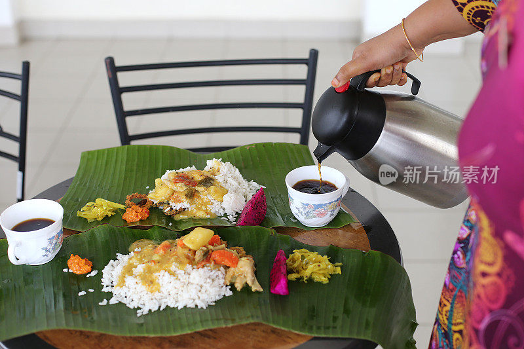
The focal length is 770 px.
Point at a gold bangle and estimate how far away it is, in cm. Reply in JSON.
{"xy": [409, 42], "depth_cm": 105.3}
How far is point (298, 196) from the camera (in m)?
1.06
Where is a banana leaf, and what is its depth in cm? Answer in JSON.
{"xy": [160, 158], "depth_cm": 123.5}
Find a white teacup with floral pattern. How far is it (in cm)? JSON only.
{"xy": [316, 202], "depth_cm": 105.9}
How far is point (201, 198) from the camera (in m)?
1.12
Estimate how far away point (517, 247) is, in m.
0.77
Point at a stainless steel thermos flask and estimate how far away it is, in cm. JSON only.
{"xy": [393, 140], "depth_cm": 102.9}
